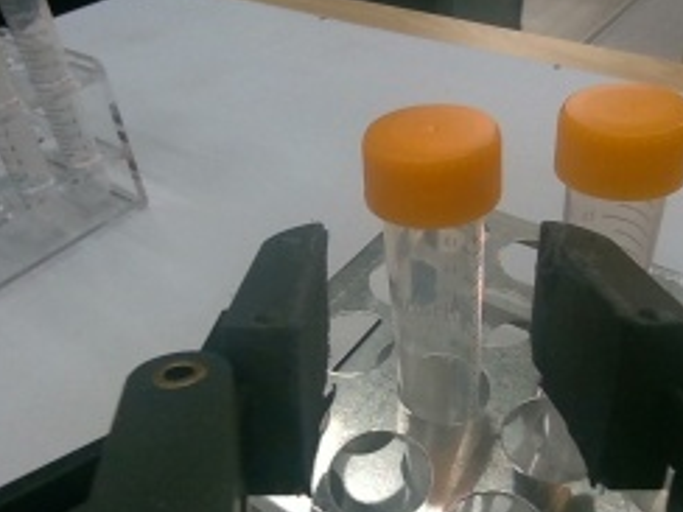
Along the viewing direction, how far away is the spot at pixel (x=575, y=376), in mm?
Approximately 86 mm.
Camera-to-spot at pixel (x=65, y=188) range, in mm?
Approximately 281 mm.
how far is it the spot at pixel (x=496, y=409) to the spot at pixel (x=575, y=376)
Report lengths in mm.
Approximately 37 mm.
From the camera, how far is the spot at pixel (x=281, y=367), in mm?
Approximately 79 mm.
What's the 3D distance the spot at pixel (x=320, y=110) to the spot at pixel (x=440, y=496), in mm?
Approximately 307 mm.
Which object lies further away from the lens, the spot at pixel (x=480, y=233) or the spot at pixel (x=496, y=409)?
The spot at pixel (x=496, y=409).
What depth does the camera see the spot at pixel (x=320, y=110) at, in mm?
Approximately 382 mm.
